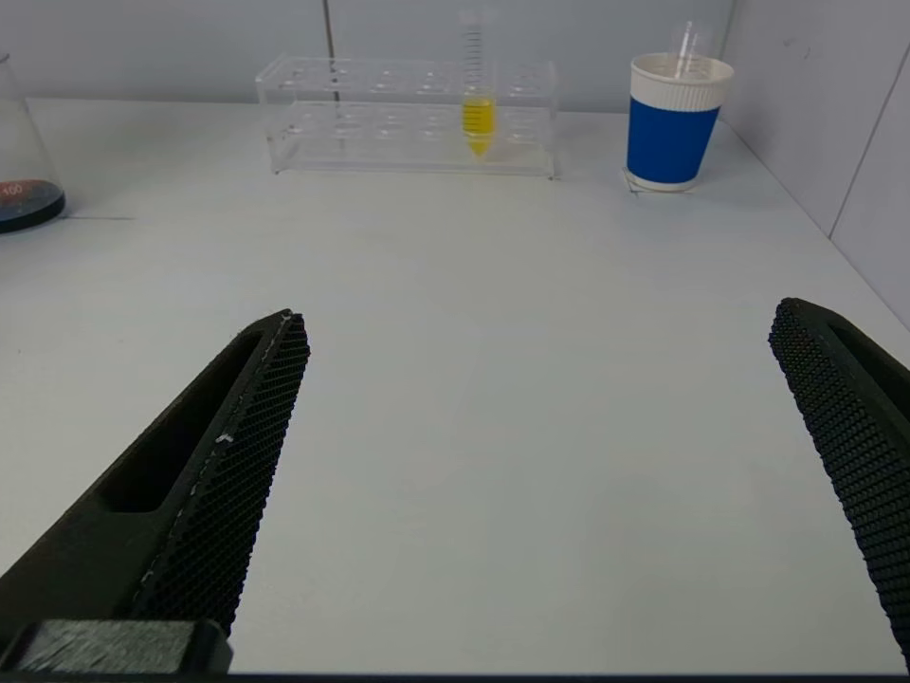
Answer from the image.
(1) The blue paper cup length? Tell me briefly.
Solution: Estimated 8.9 centimetres.
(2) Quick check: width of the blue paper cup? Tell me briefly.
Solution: Something like 6.3 centimetres.
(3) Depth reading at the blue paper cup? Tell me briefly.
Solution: 45.2 centimetres.
